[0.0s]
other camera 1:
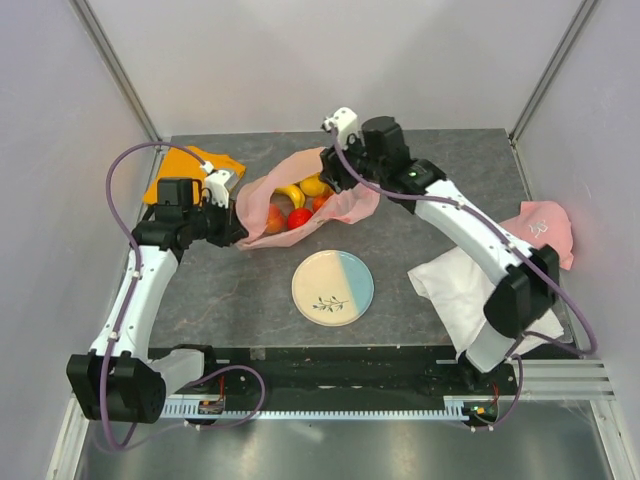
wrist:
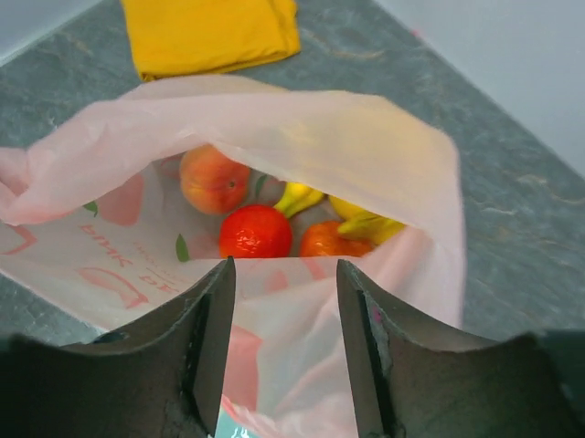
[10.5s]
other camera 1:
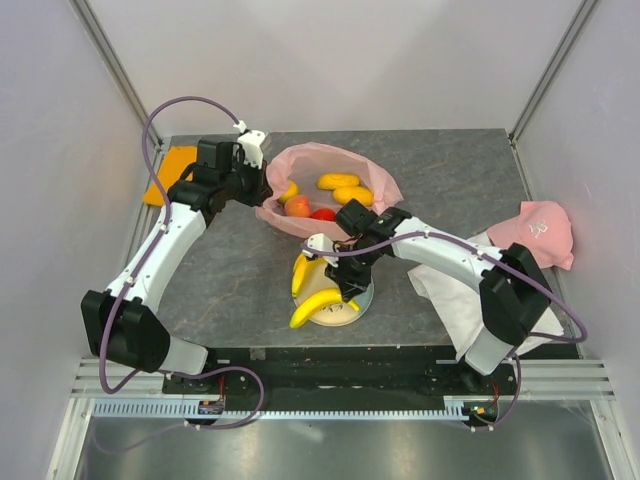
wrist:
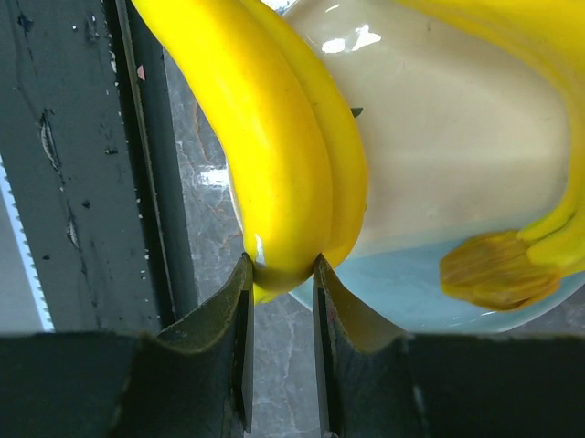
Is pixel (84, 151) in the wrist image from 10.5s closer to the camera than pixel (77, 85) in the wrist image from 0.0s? Yep
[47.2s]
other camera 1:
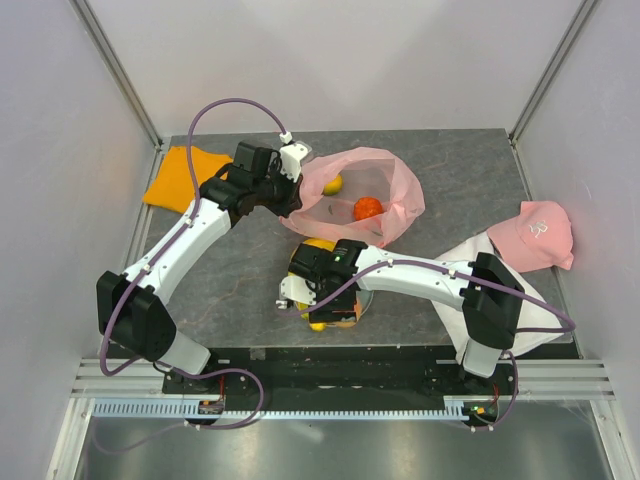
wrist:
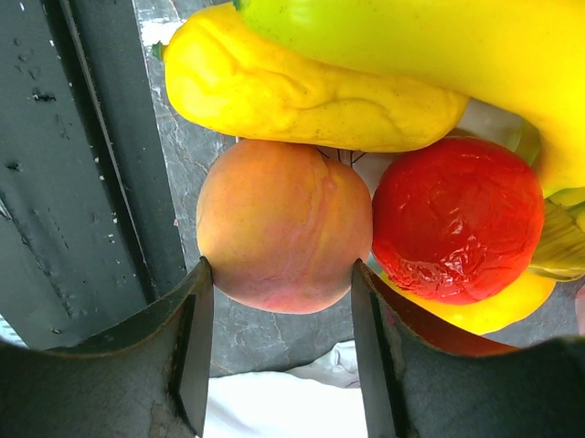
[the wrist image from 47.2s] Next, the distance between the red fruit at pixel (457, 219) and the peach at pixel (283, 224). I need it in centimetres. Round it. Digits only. 6
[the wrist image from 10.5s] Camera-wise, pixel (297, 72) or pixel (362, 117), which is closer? pixel (297, 72)
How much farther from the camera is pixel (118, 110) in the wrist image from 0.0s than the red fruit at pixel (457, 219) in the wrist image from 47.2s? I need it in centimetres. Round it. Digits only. 12
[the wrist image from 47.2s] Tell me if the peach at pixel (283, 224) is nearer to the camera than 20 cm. Yep
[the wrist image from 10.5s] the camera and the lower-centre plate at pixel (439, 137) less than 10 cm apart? Nope
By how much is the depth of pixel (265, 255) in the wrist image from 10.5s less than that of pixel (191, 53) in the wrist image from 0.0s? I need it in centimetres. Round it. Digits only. 35
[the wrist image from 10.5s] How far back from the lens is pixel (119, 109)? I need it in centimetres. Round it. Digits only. 24
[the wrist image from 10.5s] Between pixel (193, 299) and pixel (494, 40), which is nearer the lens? pixel (494, 40)
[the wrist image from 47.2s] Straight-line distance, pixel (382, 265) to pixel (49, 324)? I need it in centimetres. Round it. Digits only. 28
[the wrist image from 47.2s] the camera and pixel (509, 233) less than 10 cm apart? Nope
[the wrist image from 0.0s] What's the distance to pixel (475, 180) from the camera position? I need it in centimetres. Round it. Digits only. 45
